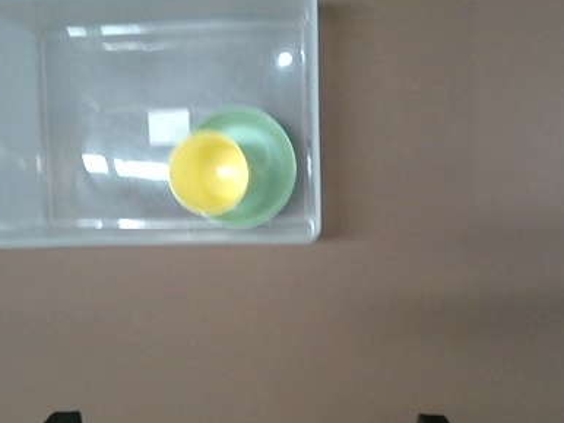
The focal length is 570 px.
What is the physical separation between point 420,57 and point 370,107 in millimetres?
73

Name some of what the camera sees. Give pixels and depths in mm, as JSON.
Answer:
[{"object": "bowl", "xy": [271, 162], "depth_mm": 556}, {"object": "cup", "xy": [209, 171], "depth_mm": 508}, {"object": "box", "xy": [12, 113], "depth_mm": 590}]

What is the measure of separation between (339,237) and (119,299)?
0.843 feet

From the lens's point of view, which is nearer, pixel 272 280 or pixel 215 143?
pixel 215 143

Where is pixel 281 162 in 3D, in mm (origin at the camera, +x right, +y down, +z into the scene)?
(-1, -48, 569)

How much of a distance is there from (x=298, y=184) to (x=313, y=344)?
17.7 centimetres

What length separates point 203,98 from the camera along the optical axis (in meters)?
0.62

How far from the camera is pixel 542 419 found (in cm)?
60.0

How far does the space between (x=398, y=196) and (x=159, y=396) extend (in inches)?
13.67

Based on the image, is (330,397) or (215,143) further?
(330,397)

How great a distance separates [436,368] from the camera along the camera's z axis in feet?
1.99

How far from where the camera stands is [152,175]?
62.6 cm

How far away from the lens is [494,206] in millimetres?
598

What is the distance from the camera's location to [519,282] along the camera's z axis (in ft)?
1.96

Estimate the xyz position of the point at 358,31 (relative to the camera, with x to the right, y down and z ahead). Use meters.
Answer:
(0.081, -0.190, 0.605)

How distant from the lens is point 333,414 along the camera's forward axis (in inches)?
24.36

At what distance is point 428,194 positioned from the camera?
1.980ft
